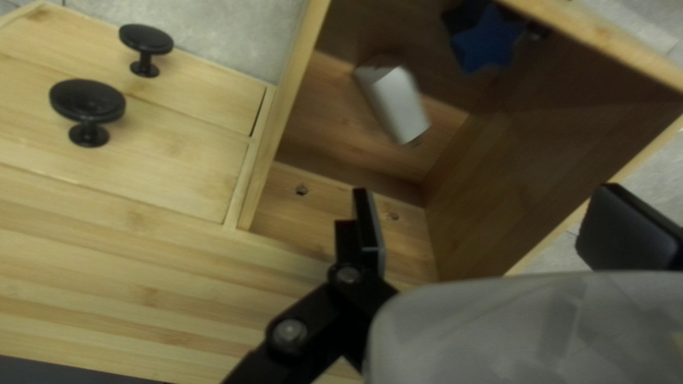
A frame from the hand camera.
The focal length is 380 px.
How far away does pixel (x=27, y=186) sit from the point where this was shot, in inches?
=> Roughly 6.6 in
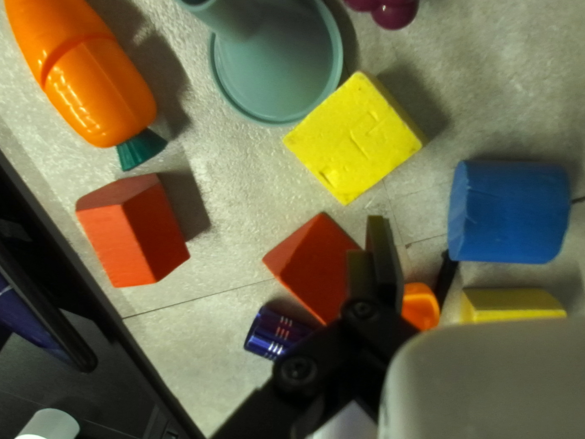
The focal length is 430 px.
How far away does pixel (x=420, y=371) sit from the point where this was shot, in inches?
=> Roughly 2.8 in
